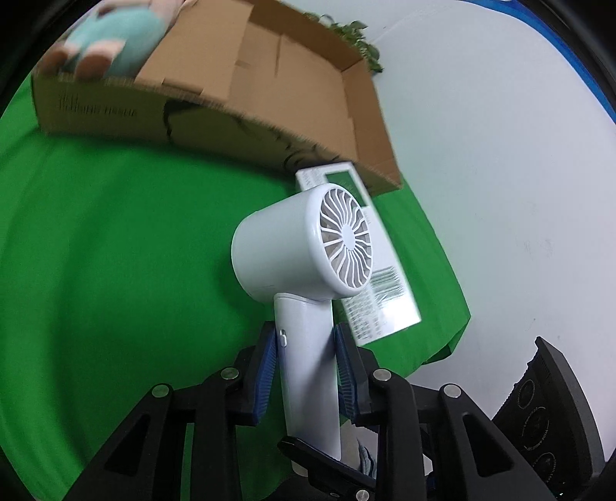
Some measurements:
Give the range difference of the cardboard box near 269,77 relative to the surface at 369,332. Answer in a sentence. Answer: The range offset of the cardboard box near 269,77 beyond the surface at 369,332 is 2.2 inches.
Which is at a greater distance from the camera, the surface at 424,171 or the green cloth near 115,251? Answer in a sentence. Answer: In this photo, of the surface at 424,171 and the green cloth near 115,251, the more distant one is the surface at 424,171.
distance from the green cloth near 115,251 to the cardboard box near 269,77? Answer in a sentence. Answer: The cardboard box near 269,77 lies at a distance from the green cloth near 115,251 of about 11.4 inches.
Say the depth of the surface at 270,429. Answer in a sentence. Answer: From the lens, the surface at 270,429 is about 5.3 inches away.
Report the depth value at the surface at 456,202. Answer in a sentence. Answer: The depth at the surface at 456,202 is 23.9 inches.
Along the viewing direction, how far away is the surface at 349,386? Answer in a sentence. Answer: The distance from the camera to the surface at 349,386 comes out to 3.0 inches.
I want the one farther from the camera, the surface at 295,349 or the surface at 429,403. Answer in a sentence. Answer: Comparing the surface at 295,349 with the surface at 429,403, the object at greater depth is the surface at 295,349.
